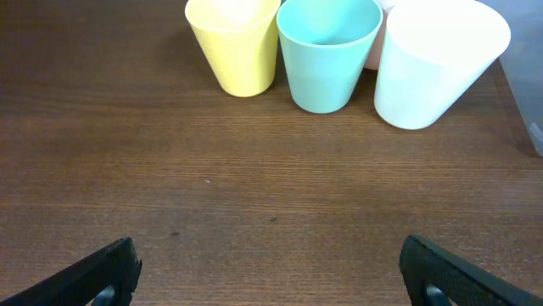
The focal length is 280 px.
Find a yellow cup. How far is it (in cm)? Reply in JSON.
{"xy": [221, 21], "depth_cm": 25.7}
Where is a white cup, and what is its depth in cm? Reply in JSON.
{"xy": [447, 36], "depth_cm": 19.4}
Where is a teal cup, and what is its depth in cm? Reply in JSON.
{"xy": [328, 28], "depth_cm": 24.6}
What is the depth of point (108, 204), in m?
0.230
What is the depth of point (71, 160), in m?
0.257
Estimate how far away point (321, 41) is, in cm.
25.6
